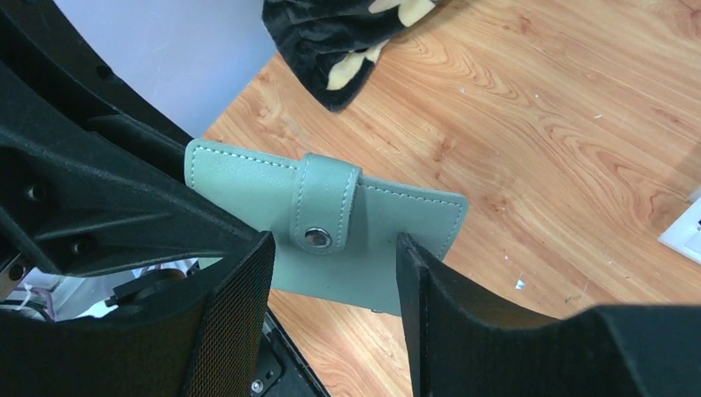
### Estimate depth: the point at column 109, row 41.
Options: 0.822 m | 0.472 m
0.472 m

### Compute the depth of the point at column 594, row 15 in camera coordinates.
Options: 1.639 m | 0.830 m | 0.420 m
0.420 m

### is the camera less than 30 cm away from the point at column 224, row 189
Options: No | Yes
Yes

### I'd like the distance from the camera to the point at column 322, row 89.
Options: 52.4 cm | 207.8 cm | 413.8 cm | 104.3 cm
52.4 cm

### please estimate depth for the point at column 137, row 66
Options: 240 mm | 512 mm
512 mm

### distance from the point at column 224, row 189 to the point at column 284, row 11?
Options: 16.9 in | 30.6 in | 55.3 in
16.9 in

